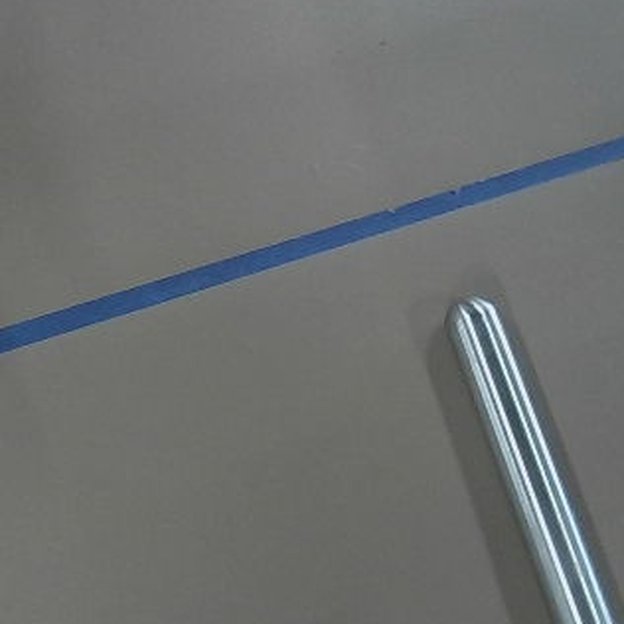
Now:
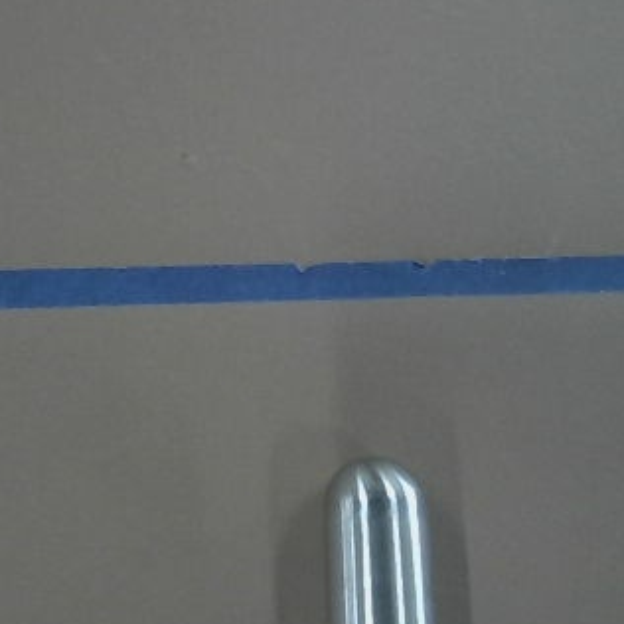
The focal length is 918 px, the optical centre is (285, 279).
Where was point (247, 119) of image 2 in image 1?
[338, 136]
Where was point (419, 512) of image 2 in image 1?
[497, 315]
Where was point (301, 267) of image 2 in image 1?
[392, 210]
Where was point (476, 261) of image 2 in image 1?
[483, 181]
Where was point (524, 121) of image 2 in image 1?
[485, 96]
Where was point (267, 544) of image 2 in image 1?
[420, 361]
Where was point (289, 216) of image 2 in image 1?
[377, 184]
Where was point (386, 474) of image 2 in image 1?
[475, 302]
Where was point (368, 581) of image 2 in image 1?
[481, 361]
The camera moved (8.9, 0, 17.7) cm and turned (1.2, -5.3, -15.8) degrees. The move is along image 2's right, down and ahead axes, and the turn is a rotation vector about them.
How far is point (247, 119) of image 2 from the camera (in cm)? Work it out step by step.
Match in image 1: (338, 136)
Lens distortion: small
Corrected for the turn = (338, 136) rotated by (-1.2, 5.3, 15.8) degrees = (457, 186)
Shift in x = 457 - 247 = 210 px
Pixels from centre = 457 - 285 = 172 px
Depth = (focal length × move right - pixels from centre × move ahead) / shift = (918 × 8.9 - 172 × 17.7) / 210 = (8170.2 - 3044.4) / 210 = 5125.8 / 210 = 24.4 cm
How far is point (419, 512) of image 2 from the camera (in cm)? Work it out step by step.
Match in image 1: (497, 315)
Lens distortion: small
Corrected for the turn = (497, 315) rotated by (-1.2, 5.3, 15.8) degrees = (567, 405)
Shift in x = 567 - 419 = 148 px
Pixels from centre = 567 - 285 = 282 px
Depth = (focal length × move right - pixels from centre × move ahead) / shift = (918 × 8.9 - 282 × 17.7) / 148 = (8170.2 - 4991.4) / 148 = 3178.8 / 148 = 21.5 cm
